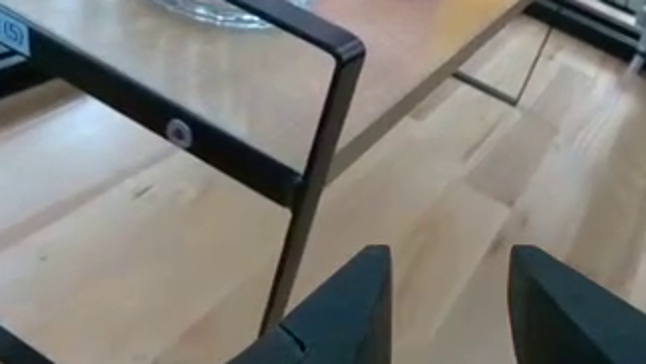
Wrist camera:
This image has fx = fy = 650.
The spot at column 432, row 44 is less than 0.1 m from camera, true?
No
Tell me how far into the scene the spot at column 557, row 146 sits, measured from the camera. No need to be exact.
0.49 m
Let me know whether the spot at column 215, row 110 is farther from the camera than 0.39 m.
No
